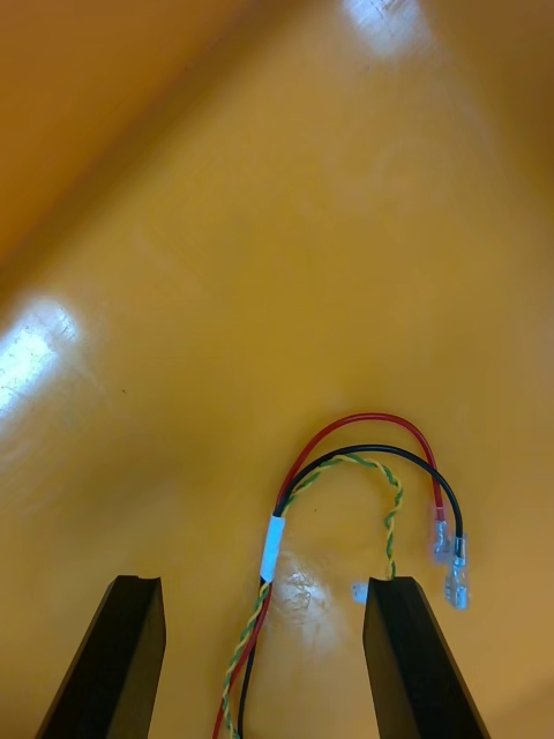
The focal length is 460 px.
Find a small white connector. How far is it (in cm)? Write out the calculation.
Position in the image: (456, 586)
Opposite edges: (456, 537), (456, 607)
Size in pixels = 607 - 537 = 70 px
Actual size ≈ 2.1 cm
Distance = focal length × actual size / size in pixels = 460 × 2.1 / 70 = 13.8 cm
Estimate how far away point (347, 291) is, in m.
0.124
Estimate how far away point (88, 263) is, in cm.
12.3
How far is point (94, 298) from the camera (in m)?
0.125
